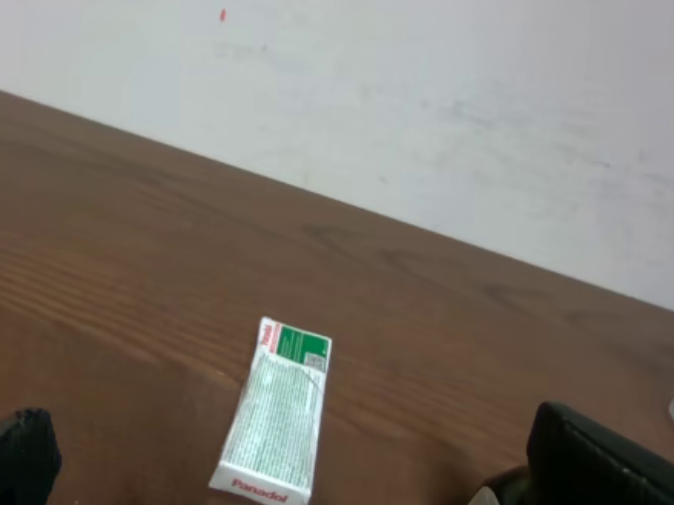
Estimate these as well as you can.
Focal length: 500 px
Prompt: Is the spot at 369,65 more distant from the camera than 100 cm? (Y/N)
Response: N

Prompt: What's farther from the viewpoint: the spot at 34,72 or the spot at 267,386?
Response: spot at 34,72

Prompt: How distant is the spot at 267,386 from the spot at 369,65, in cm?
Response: 38.9

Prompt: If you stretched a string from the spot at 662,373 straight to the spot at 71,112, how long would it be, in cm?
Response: 72.4

